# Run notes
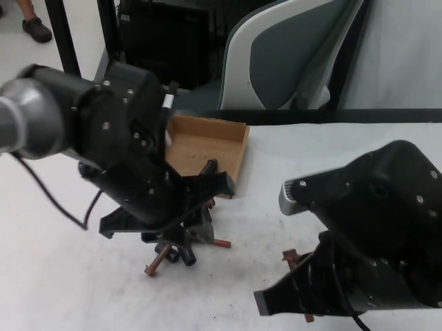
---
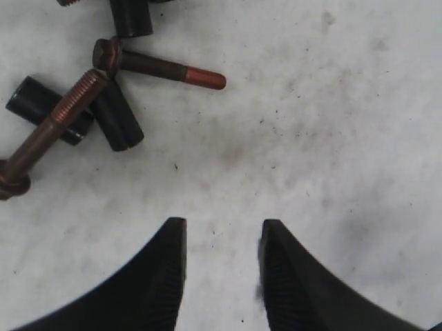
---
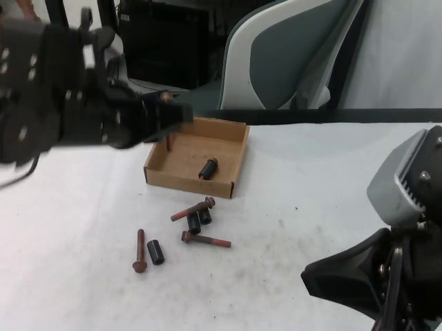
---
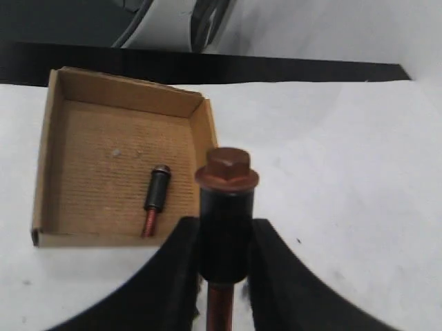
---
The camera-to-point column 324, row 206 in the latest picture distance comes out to 41.7 centimetres.
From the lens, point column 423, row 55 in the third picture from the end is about 28.5 centimetres away.
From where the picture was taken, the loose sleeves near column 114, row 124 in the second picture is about 16.3 centimetres away.
